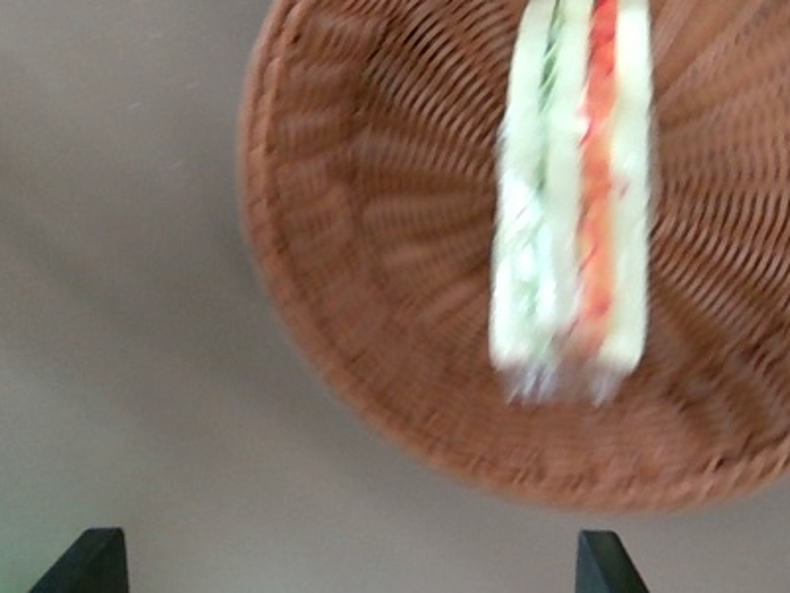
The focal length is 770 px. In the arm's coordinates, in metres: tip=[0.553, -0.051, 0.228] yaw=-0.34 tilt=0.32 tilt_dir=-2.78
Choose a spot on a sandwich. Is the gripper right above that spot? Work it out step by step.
Sandwich: at (572, 207)
Going straight down, the gripper lands at: (501, 242)
Gap right in the image: about 0.035 m
Gap up in the image: about 0.041 m
Image right, in the arm's axes = (cos(yaw), sin(yaw)) = (cos(-0.34), sin(-0.34)) = (0.943, -0.333)
Image up, in the arm's axes = (-sin(yaw), cos(yaw)) = (0.333, 0.943)
Move = gap right * image right + gap up * image up = 0.035 * (0.943, -0.333) + 0.041 * (0.333, 0.943) = (0.047, 0.027) m
New position = tip + move = (0.553, -0.051) + (0.047, 0.027) = (0.600, -0.024) m
Distance to move = sqrt(0.047^2 + 0.027^2) = 0.054 m
Lined up (within 0.02 m)? 0.054 >= 0.02, so no
